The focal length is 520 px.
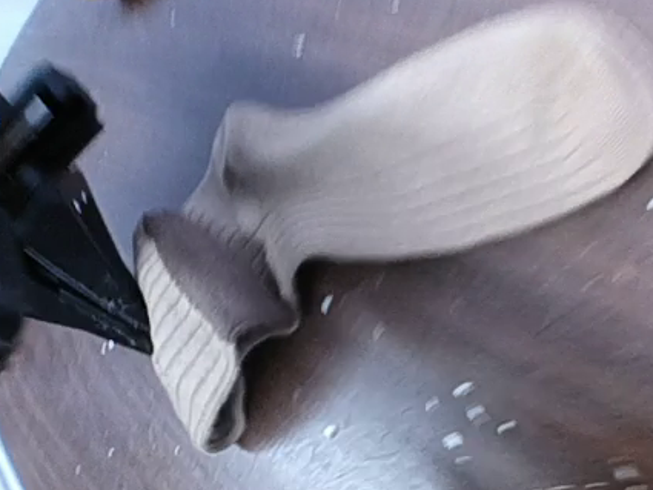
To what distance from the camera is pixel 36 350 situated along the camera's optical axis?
27.8 cm

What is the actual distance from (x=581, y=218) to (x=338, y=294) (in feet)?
0.265

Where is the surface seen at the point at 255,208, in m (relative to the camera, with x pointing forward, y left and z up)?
(0.201, 0.027, 0.014)

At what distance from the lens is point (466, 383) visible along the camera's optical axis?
0.140m

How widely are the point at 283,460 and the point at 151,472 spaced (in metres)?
0.073

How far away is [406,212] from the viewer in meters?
0.166

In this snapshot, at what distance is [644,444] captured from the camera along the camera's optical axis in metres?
0.108

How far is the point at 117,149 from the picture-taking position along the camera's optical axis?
28.0 cm

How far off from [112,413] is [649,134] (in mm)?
242

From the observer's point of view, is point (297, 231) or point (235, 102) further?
point (235, 102)

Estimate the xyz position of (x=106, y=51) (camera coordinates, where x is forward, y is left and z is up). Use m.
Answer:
(0.336, 0.160, 0.138)

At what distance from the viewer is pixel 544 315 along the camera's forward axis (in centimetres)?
13.3

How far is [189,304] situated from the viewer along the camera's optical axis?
167 millimetres

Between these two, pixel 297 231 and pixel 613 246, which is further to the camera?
pixel 297 231

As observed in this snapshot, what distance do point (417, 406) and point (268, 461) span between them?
59 mm

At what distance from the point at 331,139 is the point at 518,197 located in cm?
7.3

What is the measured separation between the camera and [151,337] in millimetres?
197

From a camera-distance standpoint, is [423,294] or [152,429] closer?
[423,294]

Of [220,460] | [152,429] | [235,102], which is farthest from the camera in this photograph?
[235,102]

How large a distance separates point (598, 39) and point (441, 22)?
0.197 ft

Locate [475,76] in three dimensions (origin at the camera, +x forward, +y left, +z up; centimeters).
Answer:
(16.6, -4.9, 5.8)

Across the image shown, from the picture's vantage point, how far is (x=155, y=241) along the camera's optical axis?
0.182m

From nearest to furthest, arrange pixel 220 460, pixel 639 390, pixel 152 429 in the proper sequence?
pixel 639 390 < pixel 220 460 < pixel 152 429
